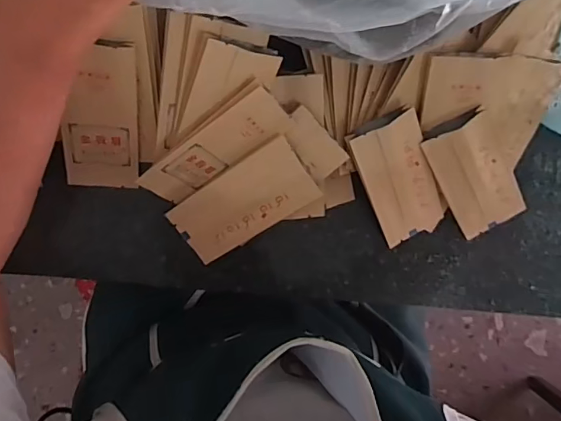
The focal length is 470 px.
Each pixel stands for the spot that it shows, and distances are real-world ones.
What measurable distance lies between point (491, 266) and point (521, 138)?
112mm

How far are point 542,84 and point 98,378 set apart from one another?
1.470 ft

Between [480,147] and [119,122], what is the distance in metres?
0.26

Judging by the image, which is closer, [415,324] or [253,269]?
[253,269]

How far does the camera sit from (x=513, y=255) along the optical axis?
1.388 feet

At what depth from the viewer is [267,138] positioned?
330 mm

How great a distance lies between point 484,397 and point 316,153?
1264 millimetres

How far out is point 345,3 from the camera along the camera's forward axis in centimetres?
21.1

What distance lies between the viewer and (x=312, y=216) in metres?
0.38

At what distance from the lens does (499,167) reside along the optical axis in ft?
1.23

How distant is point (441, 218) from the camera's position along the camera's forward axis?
0.40 m

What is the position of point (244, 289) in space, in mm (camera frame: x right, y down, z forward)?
(-30, 64, 384)

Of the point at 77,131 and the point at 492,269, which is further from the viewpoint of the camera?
the point at 492,269

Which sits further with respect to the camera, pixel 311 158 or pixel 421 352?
pixel 421 352

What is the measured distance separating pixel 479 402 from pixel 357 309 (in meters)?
1.06

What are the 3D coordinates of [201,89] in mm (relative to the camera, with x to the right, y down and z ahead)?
(-51, -78, 297)

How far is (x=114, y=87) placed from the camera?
0.30 meters

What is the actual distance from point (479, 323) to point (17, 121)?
1332 millimetres

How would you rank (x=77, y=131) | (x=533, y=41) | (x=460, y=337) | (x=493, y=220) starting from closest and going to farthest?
1. (x=77, y=131)
2. (x=533, y=41)
3. (x=493, y=220)
4. (x=460, y=337)

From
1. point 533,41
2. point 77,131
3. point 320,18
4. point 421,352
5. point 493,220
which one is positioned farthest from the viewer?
point 421,352

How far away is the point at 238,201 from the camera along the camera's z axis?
353 millimetres

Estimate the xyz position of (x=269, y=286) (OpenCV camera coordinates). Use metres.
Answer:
(-0.010, 0.062, 0.387)

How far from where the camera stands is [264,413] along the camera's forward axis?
0.949 feet
